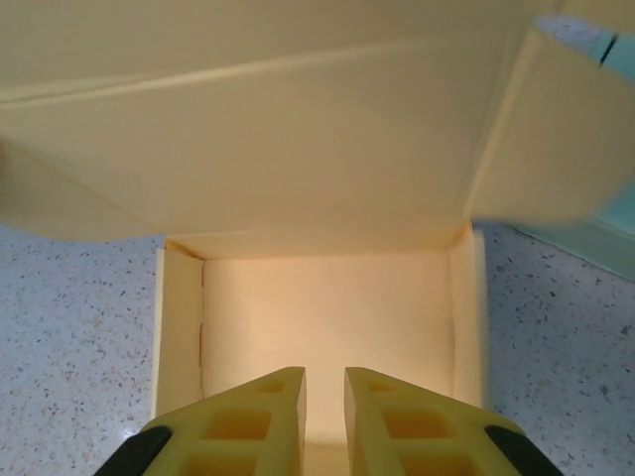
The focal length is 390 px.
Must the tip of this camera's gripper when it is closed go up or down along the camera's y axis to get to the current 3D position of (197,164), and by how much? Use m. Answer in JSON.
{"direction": "up", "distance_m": 0.058}

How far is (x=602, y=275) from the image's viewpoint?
0.648 feet

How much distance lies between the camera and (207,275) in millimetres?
231

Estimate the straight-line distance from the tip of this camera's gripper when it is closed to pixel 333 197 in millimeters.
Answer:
65

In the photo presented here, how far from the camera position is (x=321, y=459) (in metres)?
0.196

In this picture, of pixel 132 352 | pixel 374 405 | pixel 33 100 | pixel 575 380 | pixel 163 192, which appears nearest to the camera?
pixel 374 405

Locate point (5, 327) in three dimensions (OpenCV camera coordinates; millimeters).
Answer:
(-215, 59, 264)

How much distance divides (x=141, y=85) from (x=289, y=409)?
0.075 meters

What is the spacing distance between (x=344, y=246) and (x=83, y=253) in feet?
0.635

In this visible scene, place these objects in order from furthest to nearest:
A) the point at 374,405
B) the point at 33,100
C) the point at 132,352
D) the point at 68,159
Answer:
the point at 132,352 → the point at 68,159 → the point at 33,100 → the point at 374,405

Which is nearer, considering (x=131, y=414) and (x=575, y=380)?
(x=575, y=380)

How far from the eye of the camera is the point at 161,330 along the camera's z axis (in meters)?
0.186

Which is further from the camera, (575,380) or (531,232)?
(531,232)

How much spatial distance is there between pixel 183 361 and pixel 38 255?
0.161m

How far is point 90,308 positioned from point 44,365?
45mm

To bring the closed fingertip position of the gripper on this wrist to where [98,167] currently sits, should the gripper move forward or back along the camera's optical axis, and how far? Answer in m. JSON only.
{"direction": "forward", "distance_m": 0.025}

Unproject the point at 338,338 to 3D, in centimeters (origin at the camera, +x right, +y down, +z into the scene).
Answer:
(1.1, 5.2, 21.0)

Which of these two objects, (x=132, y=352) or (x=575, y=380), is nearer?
(x=575, y=380)

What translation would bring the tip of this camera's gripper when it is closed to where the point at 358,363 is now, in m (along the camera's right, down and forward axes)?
(0.020, 0.029, 0.111)

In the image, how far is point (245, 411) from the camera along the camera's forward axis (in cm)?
7.1

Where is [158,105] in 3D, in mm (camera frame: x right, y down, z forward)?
(-38, -32, 91)

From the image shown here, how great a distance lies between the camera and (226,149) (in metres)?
0.107

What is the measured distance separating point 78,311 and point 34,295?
0.042 metres

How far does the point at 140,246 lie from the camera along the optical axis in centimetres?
26.3

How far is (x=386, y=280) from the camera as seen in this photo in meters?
0.212

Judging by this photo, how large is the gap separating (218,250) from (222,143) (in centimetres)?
11.3

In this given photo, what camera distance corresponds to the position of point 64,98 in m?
0.091
